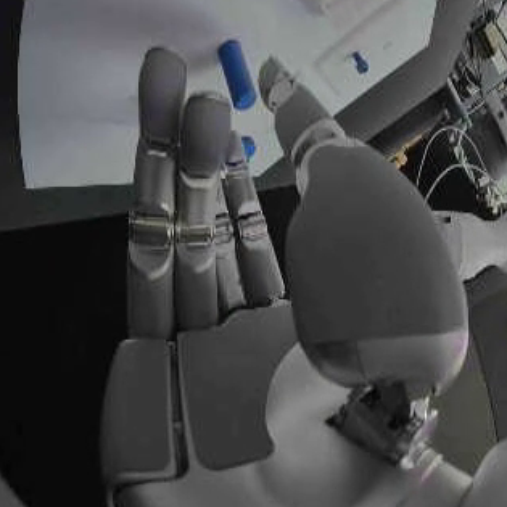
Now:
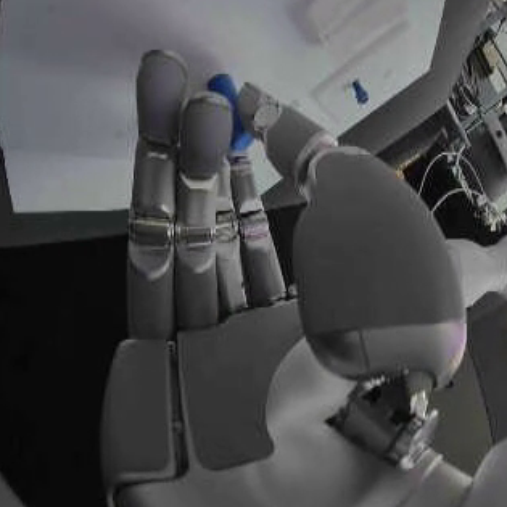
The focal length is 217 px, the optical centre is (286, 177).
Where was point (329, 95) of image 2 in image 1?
[330, 65]
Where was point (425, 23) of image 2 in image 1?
out of view
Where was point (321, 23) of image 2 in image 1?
out of view
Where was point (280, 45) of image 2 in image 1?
[285, 15]
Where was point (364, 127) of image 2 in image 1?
[365, 102]
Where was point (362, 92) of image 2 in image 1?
[363, 62]
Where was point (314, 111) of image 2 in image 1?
[315, 83]
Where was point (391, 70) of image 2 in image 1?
[391, 41]
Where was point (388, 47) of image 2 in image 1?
[387, 18]
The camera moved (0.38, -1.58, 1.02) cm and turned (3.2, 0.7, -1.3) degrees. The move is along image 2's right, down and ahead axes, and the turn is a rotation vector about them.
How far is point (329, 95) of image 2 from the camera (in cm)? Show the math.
Match in image 1: (330, 65)
Lens distortion: too large to triangulate
Estimated depth ≈ 22.9 cm
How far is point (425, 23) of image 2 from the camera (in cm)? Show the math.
Match in image 1: out of view, so can't triangulate
Estimated depth ≈ 18.0 cm
